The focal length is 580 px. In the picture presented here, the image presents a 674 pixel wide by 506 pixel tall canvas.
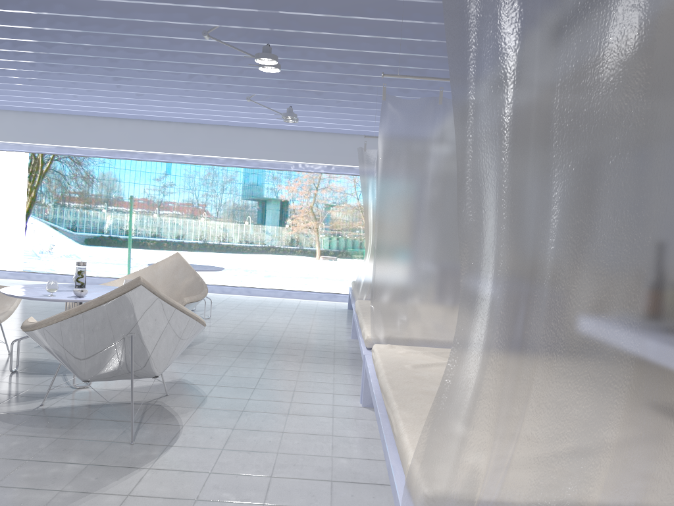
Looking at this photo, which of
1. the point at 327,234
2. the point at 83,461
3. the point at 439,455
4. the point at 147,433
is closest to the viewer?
the point at 439,455

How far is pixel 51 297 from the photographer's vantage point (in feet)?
11.0

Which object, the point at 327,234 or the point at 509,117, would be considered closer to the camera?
the point at 509,117

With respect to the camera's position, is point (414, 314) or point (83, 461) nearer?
point (83, 461)

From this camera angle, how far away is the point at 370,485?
238 cm

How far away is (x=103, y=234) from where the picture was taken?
10.3m

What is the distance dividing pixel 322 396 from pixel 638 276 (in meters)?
2.61

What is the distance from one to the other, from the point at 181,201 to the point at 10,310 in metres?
6.38

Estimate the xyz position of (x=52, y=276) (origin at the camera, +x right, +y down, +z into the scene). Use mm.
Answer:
(-4212, 347, 8656)

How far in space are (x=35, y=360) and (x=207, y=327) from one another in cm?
194

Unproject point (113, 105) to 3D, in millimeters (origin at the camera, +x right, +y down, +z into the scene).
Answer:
(-2949, -1950, 7704)

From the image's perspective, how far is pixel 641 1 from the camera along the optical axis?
1223mm

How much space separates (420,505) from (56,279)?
8508mm

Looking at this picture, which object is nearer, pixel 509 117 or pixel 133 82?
pixel 509 117

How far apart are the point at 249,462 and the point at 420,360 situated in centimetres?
99

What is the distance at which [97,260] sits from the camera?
10.3m

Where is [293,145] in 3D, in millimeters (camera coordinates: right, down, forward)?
(-624, -1549, 8454)

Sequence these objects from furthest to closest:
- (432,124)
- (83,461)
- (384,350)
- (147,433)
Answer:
1. (432,124)
2. (384,350)
3. (147,433)
4. (83,461)

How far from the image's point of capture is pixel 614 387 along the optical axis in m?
1.27

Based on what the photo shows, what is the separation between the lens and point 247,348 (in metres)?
4.91

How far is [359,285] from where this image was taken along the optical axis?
5745 millimetres

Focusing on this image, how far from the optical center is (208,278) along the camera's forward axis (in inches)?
406

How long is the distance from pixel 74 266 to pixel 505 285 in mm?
10336
